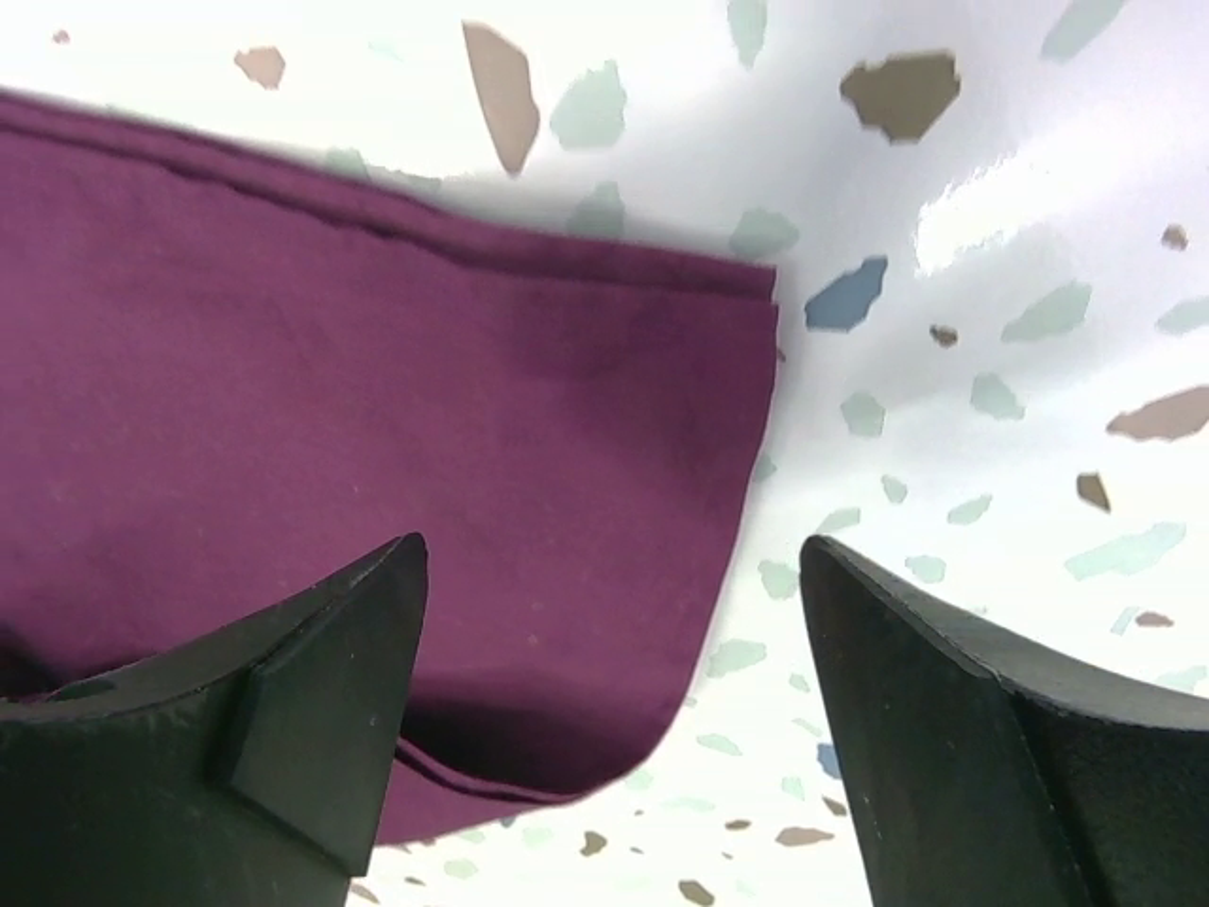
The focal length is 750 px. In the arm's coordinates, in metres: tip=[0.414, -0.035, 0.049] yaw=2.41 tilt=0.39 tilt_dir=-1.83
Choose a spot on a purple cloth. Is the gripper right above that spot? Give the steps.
Purple cloth: at (274, 367)
Going straight down, the gripper lands at: (644, 458)
Gap right in the image ≈ -0.095 m
Gap up in the image ≈ 0.017 m
Image right, in the arm's axes = (cos(yaw), sin(yaw)) = (cos(2.41), sin(2.41)) = (-0.744, 0.668)
Image up, in the arm's axes = (-sin(yaw), cos(yaw)) = (-0.668, -0.744)
Move = gap right × image right + gap up × image up = -0.095 × (-0.744, 0.668) + 0.017 × (-0.668, -0.744) = (0.059, -0.076) m
New position = tip + move = (0.414, -0.035) + (0.059, -0.076) = (0.473, -0.111) m
Distance to move = √(0.059² + (-0.076)²) = 0.096 m
Lined up (within 0.02 m)? 0.096 ≥ 0.02, so no
